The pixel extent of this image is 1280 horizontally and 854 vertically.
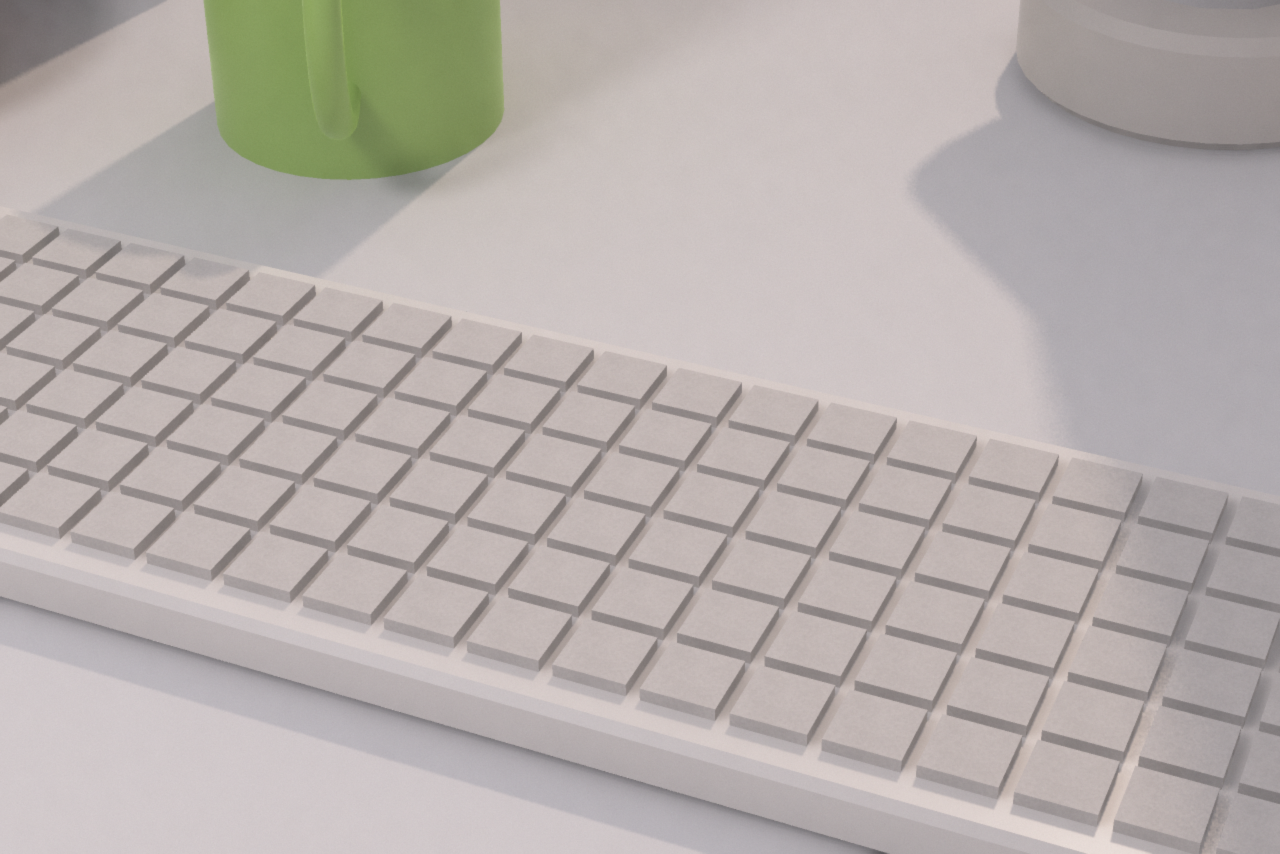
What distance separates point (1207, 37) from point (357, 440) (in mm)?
280

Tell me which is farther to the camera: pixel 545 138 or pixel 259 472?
pixel 545 138

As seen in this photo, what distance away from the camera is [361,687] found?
506 mm

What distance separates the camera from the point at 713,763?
0.477 meters

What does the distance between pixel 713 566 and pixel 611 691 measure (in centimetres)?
4.6

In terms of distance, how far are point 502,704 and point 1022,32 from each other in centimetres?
33.6

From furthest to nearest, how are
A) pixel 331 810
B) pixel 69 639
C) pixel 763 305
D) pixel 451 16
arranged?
pixel 451 16 → pixel 763 305 → pixel 69 639 → pixel 331 810

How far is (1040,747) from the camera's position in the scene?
1.550 feet

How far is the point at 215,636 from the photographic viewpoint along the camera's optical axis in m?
0.516

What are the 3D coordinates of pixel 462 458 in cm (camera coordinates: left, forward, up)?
(4.0, 55.4, -0.7)

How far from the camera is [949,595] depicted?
0.512m

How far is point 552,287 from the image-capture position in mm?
649

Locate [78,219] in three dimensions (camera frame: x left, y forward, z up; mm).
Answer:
(154, 680, 57)

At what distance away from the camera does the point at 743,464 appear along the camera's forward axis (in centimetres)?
55.1

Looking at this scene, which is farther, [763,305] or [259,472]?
[763,305]

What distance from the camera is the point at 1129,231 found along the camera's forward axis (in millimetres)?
672

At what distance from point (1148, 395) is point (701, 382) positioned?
11.3 cm

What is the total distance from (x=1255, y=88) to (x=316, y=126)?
263 millimetres

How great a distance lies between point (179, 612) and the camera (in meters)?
0.516

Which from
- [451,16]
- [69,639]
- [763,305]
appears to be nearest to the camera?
[69,639]

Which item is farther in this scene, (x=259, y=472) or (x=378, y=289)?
(x=378, y=289)

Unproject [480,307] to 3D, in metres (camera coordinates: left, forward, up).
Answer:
(0.041, 0.640, 0.031)

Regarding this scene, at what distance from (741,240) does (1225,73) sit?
0.481ft
